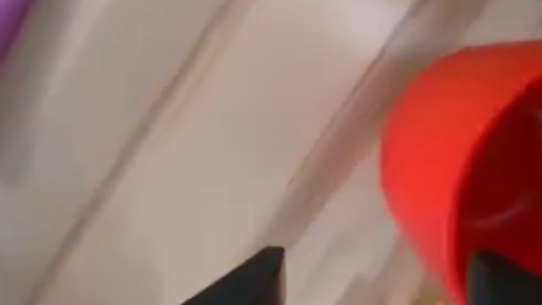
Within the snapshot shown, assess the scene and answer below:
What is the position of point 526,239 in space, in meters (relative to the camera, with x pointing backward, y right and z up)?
(-0.193, 0.096, -0.033)

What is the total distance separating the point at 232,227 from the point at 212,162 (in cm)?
2.6

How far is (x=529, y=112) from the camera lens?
199mm

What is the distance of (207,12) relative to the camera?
19.3cm

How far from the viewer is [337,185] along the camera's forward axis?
20.6cm

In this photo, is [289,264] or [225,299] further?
[289,264]

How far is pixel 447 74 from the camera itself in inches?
6.59

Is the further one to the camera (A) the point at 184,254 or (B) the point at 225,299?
(A) the point at 184,254

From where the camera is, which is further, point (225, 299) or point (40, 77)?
point (40, 77)

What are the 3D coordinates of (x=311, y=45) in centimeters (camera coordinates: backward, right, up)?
(-19.7, 1.5, 3.8)

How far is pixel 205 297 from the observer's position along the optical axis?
0.268ft

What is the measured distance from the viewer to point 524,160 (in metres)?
0.20

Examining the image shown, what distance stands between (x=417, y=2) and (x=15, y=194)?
16.0 centimetres

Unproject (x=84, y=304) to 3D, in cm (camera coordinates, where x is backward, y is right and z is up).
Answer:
(-20.9, -7.0, -5.8)

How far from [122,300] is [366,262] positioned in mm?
95

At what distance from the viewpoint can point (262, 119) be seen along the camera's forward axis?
201 millimetres

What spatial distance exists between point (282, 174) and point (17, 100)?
9.5 centimetres

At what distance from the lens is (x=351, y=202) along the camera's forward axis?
208 mm

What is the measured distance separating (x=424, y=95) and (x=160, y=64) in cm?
9.2

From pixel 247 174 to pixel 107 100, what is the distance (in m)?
0.06

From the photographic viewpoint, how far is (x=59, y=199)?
0.663ft
